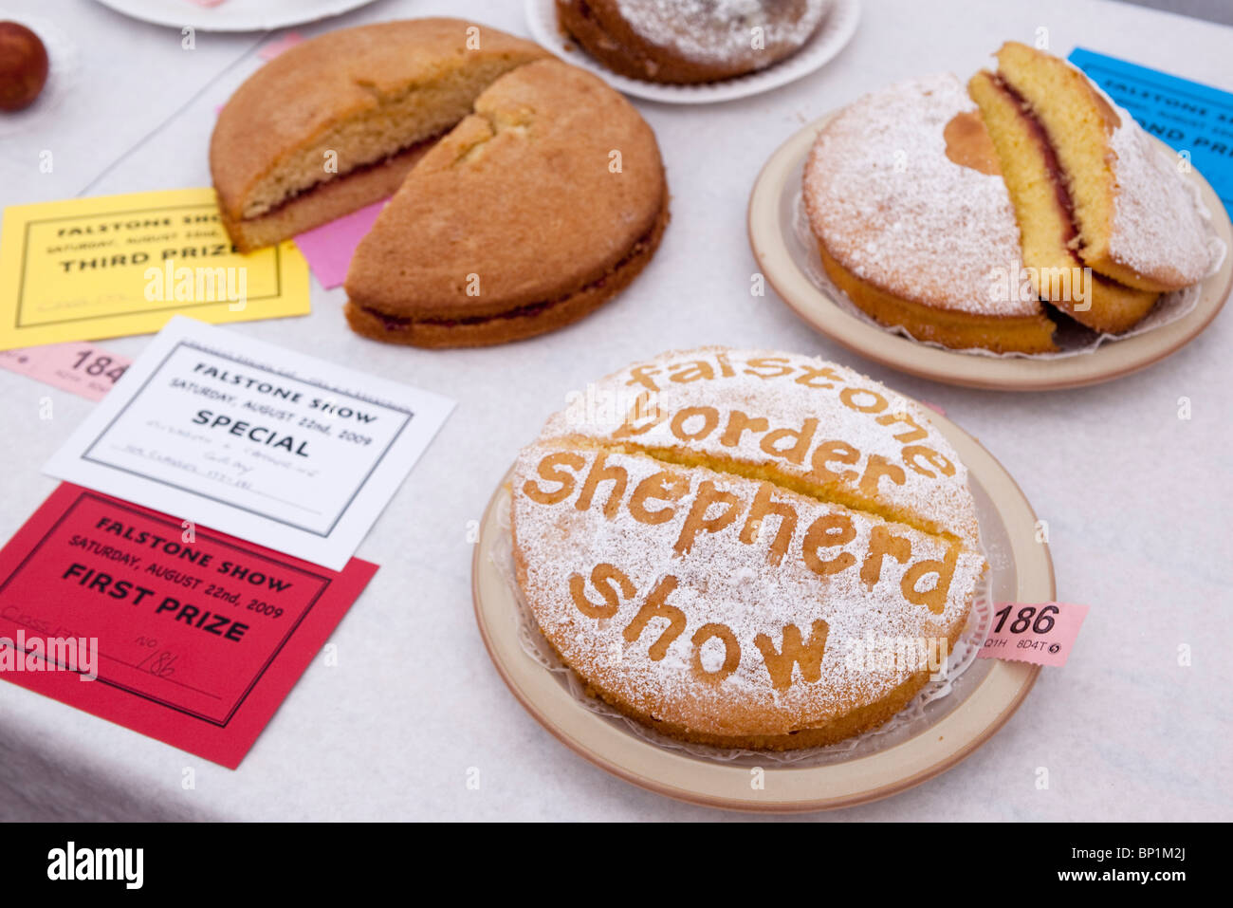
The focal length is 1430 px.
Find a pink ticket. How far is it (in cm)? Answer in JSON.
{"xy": [1034, 632], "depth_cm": 57.7}
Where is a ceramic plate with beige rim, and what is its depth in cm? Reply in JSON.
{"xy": [826, 767], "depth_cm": 55.3}
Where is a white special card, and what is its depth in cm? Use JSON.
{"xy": [251, 442], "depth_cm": 70.3}
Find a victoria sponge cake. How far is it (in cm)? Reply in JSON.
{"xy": [747, 546], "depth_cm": 56.6}
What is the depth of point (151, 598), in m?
0.641
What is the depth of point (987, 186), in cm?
70.3
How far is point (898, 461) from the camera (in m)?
0.597
